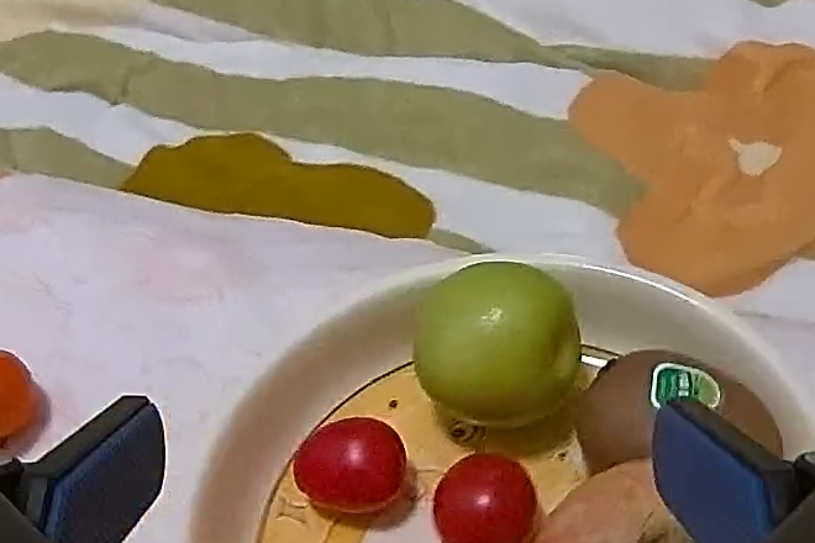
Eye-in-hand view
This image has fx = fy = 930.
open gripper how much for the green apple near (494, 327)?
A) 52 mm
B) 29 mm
A
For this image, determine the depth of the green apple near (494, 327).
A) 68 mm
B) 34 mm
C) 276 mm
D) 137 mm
C
